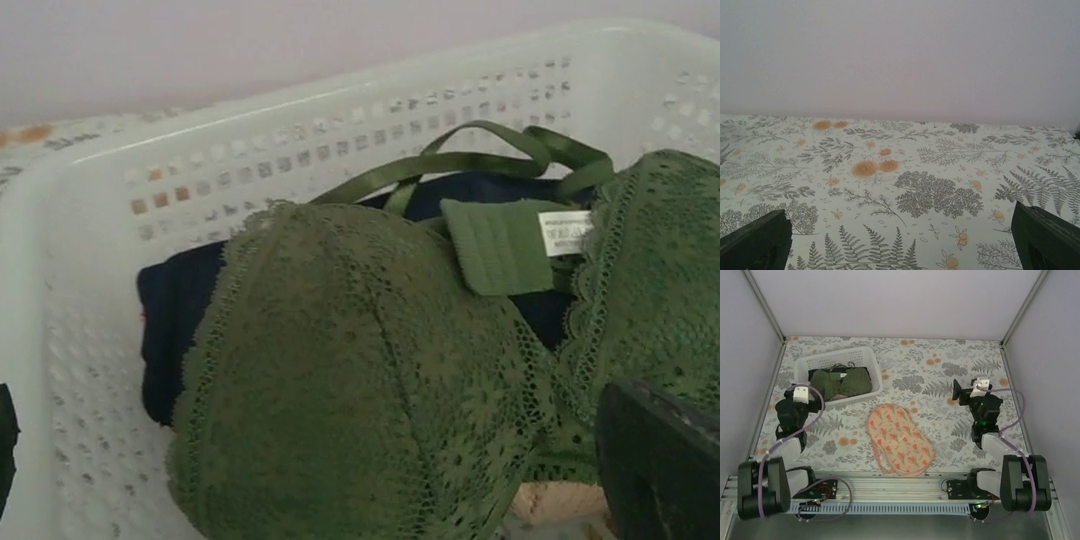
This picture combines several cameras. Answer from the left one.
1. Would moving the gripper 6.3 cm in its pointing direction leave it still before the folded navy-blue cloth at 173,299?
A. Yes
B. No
A.
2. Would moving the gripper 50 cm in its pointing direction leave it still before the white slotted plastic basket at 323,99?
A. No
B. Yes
A.
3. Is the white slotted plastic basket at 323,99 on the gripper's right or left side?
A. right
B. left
A.
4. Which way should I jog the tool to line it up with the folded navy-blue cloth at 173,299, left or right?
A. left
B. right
A.
